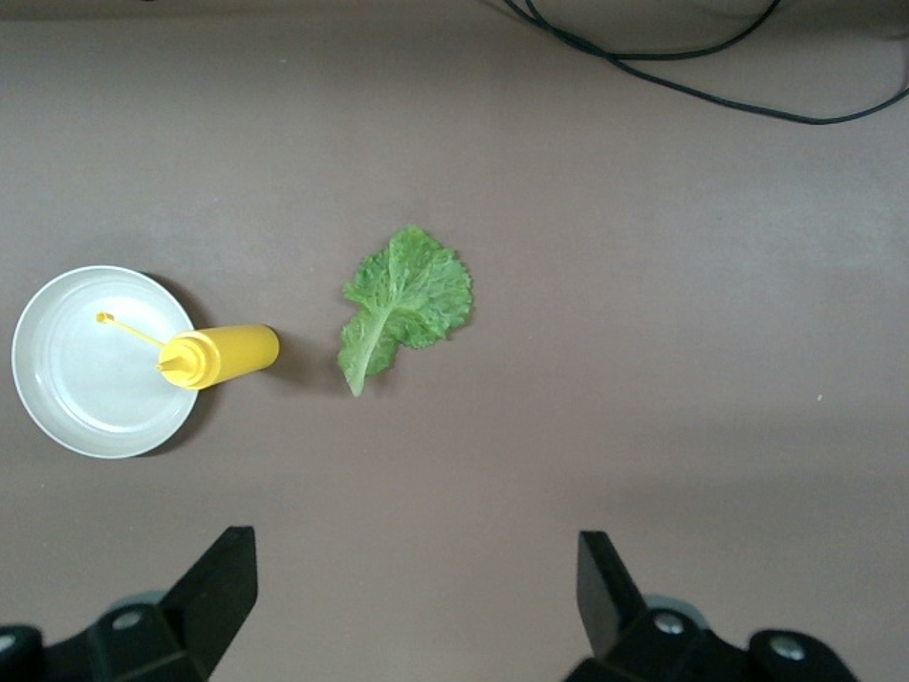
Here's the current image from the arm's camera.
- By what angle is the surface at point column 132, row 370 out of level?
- around 0°
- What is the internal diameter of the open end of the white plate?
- around 18.0 cm
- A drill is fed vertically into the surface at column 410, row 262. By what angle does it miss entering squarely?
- around 14°
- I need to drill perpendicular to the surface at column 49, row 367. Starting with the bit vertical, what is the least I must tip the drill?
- around 22°
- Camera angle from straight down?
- around 4°
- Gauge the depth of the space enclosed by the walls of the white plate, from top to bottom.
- around 2.0 cm
